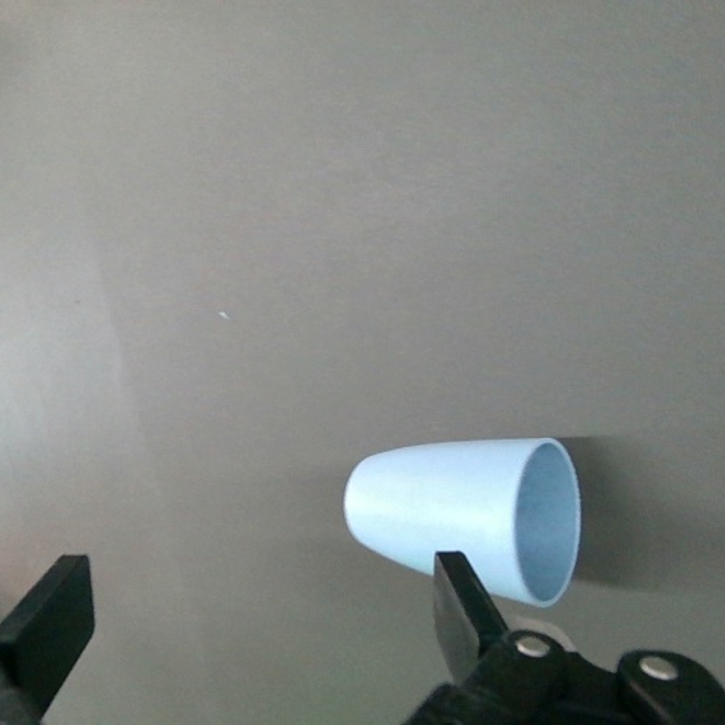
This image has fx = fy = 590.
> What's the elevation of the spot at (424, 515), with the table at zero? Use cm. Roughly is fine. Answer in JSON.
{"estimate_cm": 7}
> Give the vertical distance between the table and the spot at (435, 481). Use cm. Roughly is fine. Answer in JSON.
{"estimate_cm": 6}
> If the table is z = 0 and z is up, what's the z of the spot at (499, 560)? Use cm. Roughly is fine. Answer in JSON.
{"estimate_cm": 8}
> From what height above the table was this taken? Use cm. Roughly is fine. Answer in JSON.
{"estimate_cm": 31}
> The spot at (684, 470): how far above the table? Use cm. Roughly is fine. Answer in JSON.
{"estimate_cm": 0}
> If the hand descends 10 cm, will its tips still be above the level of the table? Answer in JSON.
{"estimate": true}
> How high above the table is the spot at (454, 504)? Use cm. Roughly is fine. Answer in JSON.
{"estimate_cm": 7}
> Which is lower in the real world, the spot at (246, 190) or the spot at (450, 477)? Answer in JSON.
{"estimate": "spot at (246, 190)"}
